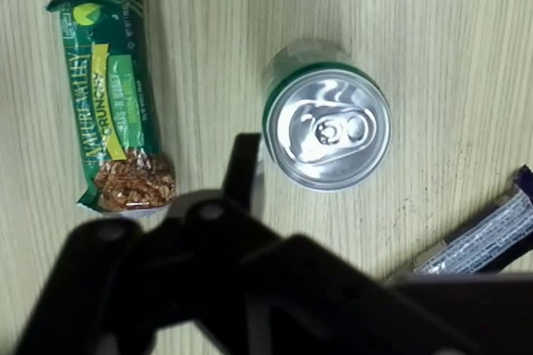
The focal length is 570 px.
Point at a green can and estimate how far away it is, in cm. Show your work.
Pixel: (327, 115)
Endpoints: (263, 115), (389, 115)
Apparent size = 389 - 263 = 126 px
True size ≈ 5.3 cm
Distance from the camera = focal length · true size / apparent size = 570 · 5.3 / 126 = 24.0 cm
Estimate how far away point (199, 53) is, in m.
0.331
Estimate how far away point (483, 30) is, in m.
0.338
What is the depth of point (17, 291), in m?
0.357
